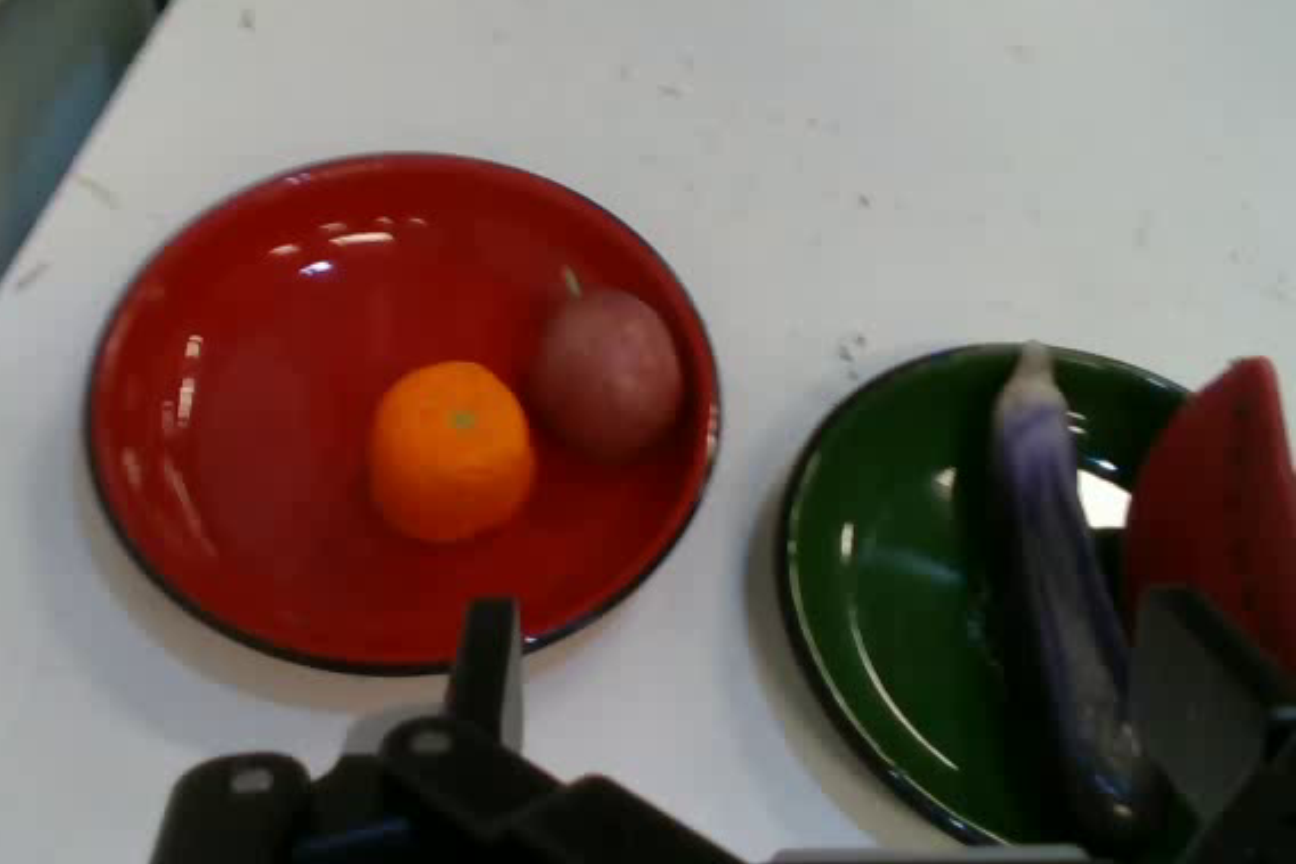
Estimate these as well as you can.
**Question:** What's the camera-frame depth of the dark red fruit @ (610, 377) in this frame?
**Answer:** Around 20.8 inches

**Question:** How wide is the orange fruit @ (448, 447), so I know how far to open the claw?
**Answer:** Around 2.5 inches

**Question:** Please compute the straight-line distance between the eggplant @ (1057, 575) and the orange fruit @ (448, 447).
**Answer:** Around 9.0 inches

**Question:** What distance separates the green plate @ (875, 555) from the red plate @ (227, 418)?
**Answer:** Around 10.5 inches

